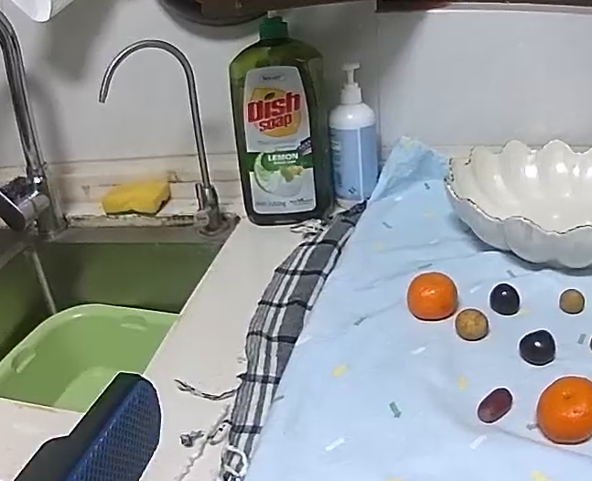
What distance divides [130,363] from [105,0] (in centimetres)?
52.3

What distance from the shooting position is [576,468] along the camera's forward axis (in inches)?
11.83

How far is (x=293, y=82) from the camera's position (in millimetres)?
628

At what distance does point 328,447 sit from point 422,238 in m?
0.32

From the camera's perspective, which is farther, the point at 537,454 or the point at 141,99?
the point at 141,99

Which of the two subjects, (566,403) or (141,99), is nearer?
(566,403)

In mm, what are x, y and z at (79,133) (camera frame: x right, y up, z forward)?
(-350, 163, 841)

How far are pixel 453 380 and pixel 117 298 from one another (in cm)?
56.1

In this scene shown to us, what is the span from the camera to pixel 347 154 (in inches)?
27.32

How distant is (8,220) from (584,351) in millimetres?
731

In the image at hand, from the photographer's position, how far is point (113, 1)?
2.407 feet

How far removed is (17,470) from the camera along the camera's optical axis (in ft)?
1.19

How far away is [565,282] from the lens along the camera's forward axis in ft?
1.65

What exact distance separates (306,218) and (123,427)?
0.60 m

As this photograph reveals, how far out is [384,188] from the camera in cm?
72.1

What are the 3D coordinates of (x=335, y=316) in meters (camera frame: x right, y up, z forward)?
(0.034, -0.068, 0.494)

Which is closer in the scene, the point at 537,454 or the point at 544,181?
the point at 537,454

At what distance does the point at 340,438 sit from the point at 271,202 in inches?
14.87

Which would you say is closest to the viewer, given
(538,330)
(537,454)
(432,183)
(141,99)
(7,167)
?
(537,454)

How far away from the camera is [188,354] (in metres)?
0.48

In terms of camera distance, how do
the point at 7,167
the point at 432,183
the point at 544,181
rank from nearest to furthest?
the point at 544,181
the point at 432,183
the point at 7,167

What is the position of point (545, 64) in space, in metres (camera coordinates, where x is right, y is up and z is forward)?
(0.323, 0.233, 0.660)

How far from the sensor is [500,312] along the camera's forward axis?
476mm
